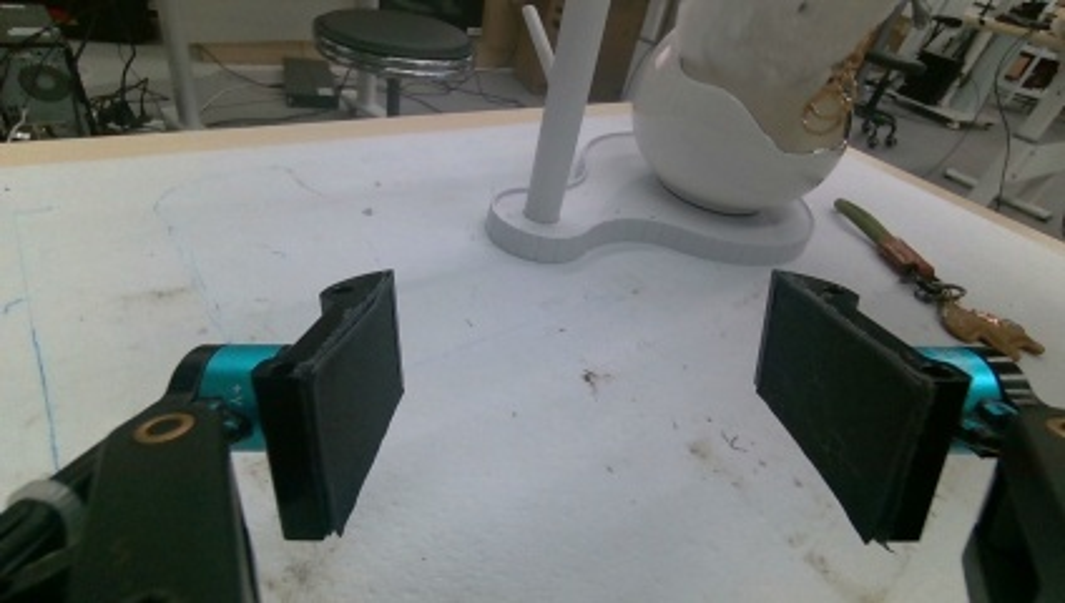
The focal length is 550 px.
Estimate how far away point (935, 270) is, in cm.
39.2
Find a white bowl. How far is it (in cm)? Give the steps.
Location: (714, 157)
Edges: (636, 88), (800, 194)
Span in the image = sqrt((800 - 636)^2 + (194 - 88)^2) = 195 px
True span ≈ 12.1 cm
Depth = focal length * true span / span in the image = 550 * 12.1 / 195 = 34.1 cm
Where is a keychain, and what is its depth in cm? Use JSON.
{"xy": [973, 325], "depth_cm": 32.0}
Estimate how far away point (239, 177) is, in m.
0.304
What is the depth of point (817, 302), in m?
0.091
